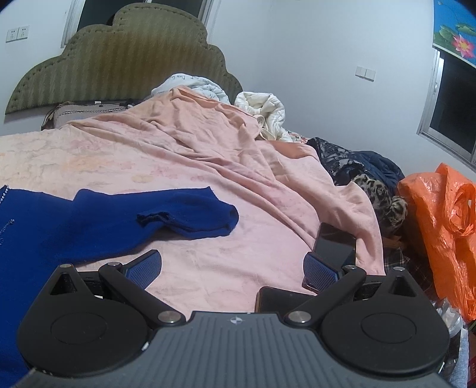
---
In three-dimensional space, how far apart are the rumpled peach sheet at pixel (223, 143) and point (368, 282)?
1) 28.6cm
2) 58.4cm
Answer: 2
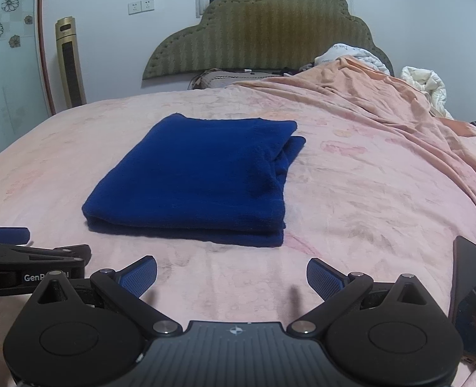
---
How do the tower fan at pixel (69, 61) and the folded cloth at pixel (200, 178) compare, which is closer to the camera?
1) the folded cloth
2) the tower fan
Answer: 1
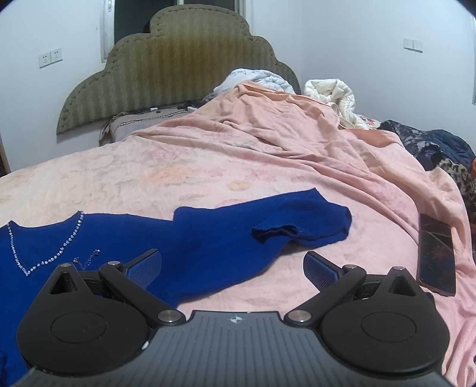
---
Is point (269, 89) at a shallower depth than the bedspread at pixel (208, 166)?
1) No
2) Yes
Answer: 1
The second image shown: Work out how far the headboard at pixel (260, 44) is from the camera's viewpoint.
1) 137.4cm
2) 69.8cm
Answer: 1
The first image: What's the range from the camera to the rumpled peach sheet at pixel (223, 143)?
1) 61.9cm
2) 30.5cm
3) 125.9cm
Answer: 1
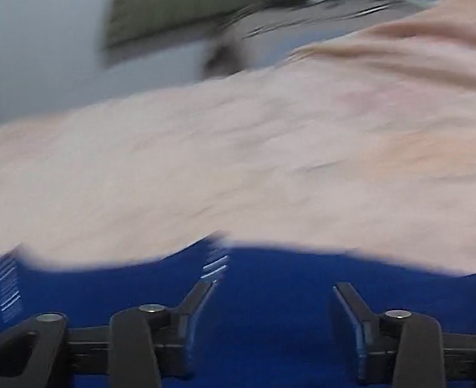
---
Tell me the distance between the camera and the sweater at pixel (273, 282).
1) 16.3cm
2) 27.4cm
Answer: 2
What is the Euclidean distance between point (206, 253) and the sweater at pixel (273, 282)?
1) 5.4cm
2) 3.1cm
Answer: 1
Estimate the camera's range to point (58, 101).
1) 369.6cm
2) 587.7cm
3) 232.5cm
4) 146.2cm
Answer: 4
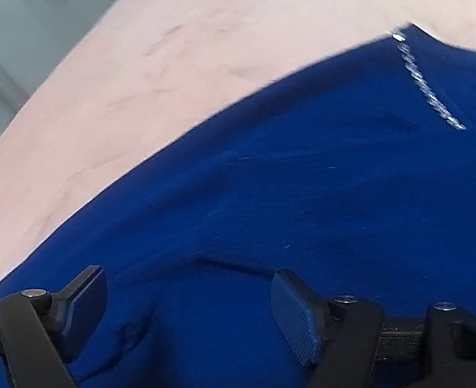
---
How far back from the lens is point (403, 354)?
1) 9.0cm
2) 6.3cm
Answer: 1
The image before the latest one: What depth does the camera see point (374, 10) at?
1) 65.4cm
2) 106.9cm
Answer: 2
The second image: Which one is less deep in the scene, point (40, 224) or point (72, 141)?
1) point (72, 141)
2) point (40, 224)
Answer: 2
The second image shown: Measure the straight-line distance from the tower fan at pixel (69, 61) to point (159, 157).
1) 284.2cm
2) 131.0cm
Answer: 2
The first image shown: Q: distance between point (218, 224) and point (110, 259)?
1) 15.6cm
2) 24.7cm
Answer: 1
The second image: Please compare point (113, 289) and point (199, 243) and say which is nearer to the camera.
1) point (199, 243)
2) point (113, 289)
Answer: 2
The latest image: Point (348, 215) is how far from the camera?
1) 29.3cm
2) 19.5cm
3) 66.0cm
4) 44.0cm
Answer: 2
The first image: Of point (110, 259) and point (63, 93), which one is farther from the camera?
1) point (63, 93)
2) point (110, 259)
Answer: 1
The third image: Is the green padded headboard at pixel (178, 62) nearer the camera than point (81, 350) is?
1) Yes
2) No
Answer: 2
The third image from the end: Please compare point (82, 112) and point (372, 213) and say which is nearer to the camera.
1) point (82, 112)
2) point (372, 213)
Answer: 2
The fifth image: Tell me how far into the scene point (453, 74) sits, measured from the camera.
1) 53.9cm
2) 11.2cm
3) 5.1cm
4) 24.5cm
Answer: 4
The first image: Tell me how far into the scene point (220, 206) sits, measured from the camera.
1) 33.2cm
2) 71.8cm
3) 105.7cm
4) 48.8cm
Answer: 1
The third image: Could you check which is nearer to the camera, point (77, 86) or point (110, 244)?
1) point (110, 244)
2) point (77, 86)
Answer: 1
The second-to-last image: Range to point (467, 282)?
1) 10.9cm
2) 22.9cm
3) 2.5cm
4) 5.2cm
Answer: 2
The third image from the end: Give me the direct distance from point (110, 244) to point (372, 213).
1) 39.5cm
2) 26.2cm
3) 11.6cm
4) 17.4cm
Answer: 1
